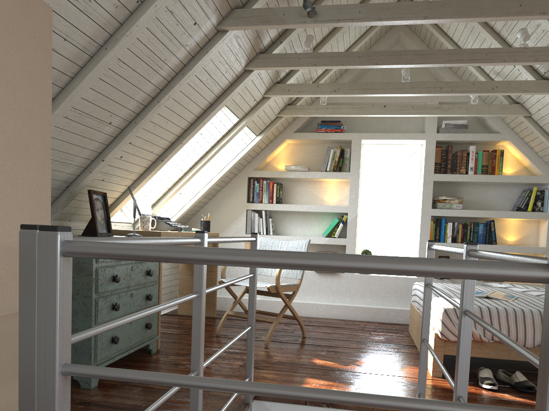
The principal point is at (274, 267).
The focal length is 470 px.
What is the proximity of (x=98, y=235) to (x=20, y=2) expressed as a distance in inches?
53.5

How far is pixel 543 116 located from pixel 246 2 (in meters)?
2.61

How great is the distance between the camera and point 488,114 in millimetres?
3891

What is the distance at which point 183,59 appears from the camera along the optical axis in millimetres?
2461

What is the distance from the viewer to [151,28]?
82.5 inches

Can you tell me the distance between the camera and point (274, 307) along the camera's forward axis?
4.79 meters

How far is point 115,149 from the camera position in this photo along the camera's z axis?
2.63m

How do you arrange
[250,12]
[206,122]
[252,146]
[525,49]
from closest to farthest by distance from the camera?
[250,12] → [525,49] → [206,122] → [252,146]

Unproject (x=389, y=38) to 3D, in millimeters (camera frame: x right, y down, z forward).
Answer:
(1097, -2182, 4496)

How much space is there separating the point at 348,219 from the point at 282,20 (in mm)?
2526

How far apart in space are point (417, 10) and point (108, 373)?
230 cm

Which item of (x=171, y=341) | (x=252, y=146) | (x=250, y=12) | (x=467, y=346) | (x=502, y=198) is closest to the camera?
(x=467, y=346)

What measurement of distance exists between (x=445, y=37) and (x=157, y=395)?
12.0 feet

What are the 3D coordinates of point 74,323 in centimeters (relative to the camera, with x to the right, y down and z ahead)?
(-101, 29, 238)

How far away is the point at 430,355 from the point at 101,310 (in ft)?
6.44

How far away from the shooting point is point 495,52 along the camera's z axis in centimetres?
275

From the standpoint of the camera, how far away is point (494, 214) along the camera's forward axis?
175 inches

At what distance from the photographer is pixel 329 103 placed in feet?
15.3

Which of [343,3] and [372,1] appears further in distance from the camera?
[372,1]

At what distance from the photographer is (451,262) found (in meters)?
0.55

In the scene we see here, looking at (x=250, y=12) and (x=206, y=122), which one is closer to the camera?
(x=250, y=12)

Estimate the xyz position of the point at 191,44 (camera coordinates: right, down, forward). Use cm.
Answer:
(-43, -114, 241)

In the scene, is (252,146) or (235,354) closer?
(235,354)
